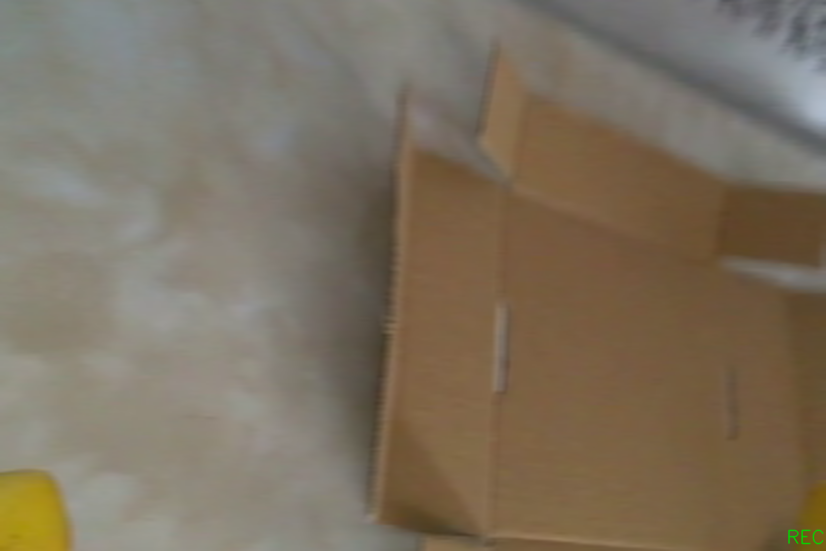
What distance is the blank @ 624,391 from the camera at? 34.2 cm
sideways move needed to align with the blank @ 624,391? right by 9.1 cm
